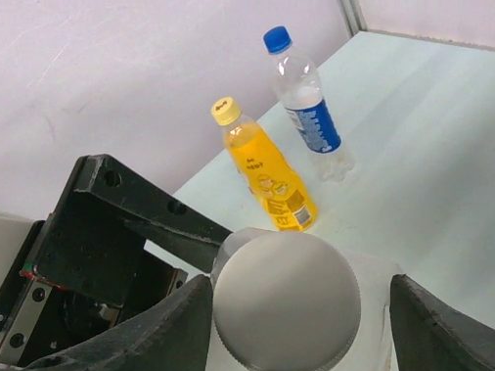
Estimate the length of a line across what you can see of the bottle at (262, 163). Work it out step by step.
Real size ≈ 5.4 cm
Edge pixels: (244, 177), (280, 151)
Apparent size = sqrt((280 - 244)^2 + (177 - 151)^2) = 44 px
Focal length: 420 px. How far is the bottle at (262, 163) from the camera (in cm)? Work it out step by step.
Distance = focal length * real size / apparent size = 420 * 5.4 / 44 = 51.5 cm
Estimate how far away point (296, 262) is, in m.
0.109
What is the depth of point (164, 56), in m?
0.728
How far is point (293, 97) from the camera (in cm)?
53.6
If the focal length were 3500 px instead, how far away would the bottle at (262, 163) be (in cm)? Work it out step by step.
Distance = focal length * real size / apparent size = 3500 * 5.4 / 44 = 429.5 cm
